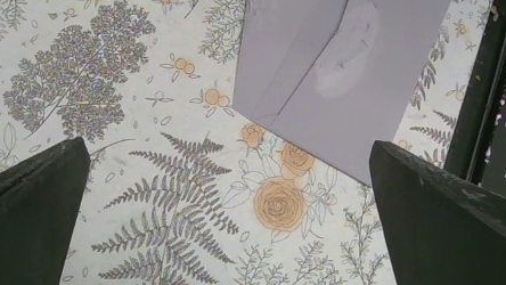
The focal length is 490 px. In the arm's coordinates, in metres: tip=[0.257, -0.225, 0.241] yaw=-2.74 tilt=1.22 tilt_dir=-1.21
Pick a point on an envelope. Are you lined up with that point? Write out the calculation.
Envelope: pixel (348, 2)
Going straight down, the gripper lands at: (187, 218)
Offset right in the picture ≈ 0.134 m
Offset up in the picture ≈ 0.188 m
Picture right, in the arm's axes = (cos(yaw), sin(yaw)) = (cos(-2.74), sin(-2.74)) = (-0.920, -0.391)
Picture up, in the arm's axes = (-sin(yaw), cos(yaw)) = (0.391, -0.920)
Move = offset right × picture right + offset up × picture up = 0.134 × (-0.920, -0.391) + 0.188 × (0.391, -0.920) = (-0.050, -0.225) m
Target = tip + move = (0.257, -0.225) + (-0.050, -0.225) = (0.207, -0.450) m
Length of the move = √((-0.050)² + (-0.225)²) = 0.230 m
Lined up (within 0.02 m)? 0.230 ≥ 0.02, so no
